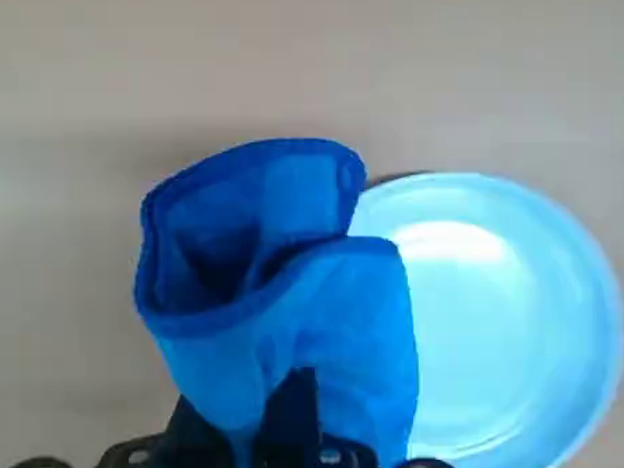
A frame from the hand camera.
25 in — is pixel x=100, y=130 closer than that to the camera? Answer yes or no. yes
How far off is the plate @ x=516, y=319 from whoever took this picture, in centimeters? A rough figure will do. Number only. 32
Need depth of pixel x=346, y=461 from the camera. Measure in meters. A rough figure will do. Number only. 0.09
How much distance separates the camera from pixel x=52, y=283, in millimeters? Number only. 327
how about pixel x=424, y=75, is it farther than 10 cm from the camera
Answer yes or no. yes
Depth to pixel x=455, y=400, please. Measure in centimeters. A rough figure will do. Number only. 33
